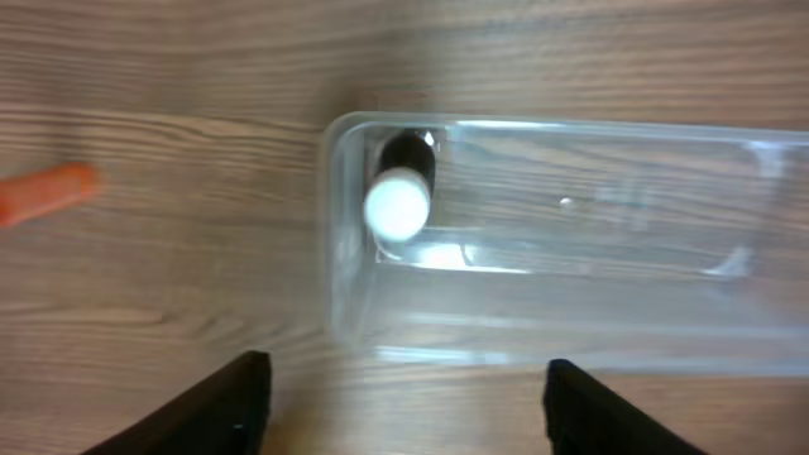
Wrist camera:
Would rotating the camera to the left push the orange tube further from the centre of view?
Options: no | yes

no

If the camera image were flipped horizontally, on which side of the orange tube would the white cap near x=397, y=197 appear, right or left?
Options: right | left

left

